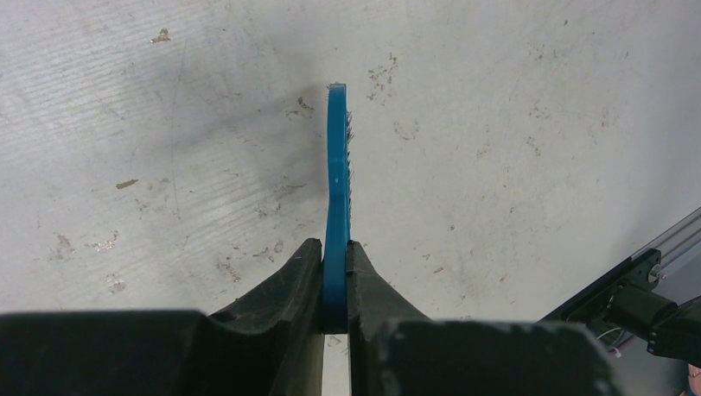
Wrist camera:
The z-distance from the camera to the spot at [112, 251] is 24.1 cm.
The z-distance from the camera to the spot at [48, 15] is 19.7 cm.
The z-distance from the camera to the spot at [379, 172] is 31.1 cm.
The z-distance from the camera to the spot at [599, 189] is 44.8 cm.
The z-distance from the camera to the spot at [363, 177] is 30.6 cm.
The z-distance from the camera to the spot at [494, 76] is 33.4 cm.
